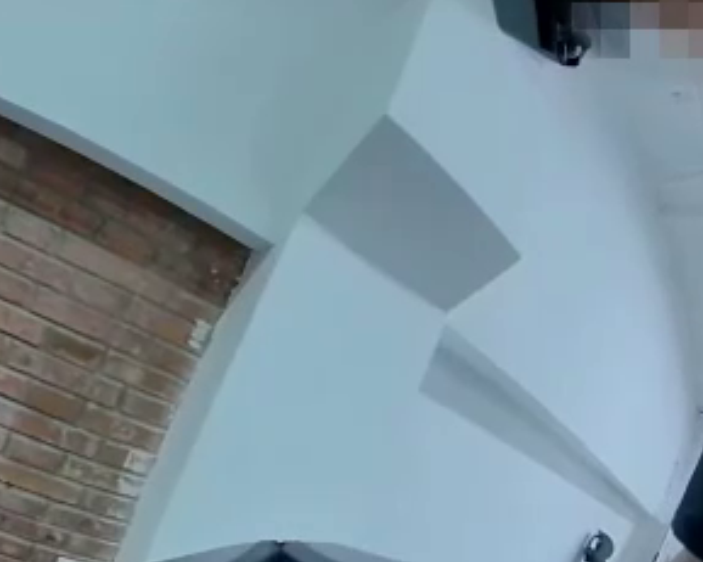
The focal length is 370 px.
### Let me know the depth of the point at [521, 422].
The point at [521, 422] sits about 53.3 in away.

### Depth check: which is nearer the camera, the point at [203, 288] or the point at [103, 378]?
The point at [103, 378] is the nearer one.

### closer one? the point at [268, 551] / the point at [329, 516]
That's the point at [268, 551].

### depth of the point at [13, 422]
It's roughly 18.6 in from the lens.

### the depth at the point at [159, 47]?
I'd estimate 23.3 in.

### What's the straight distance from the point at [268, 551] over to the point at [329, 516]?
Around 28.2 in.

